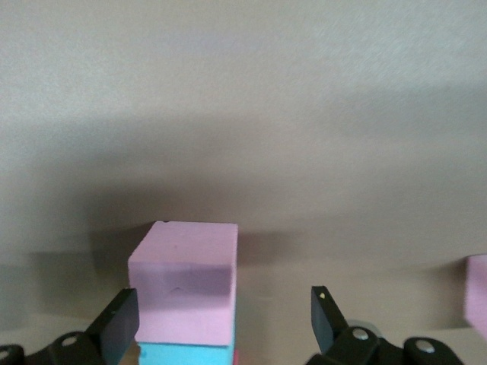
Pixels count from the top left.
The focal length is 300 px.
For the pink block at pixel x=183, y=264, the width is 61 mm.
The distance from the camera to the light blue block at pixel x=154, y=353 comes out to 187 mm.
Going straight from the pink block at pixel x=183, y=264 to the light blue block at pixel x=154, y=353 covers 70 mm.
